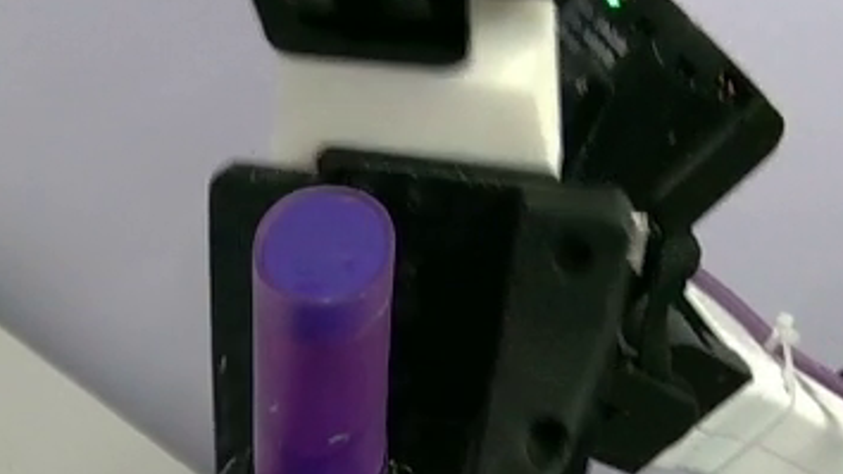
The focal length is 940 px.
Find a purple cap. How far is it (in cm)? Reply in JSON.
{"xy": [325, 246], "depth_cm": 10.1}
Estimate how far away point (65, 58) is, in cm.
73.2
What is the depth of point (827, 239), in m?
0.737
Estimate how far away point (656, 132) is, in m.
0.237
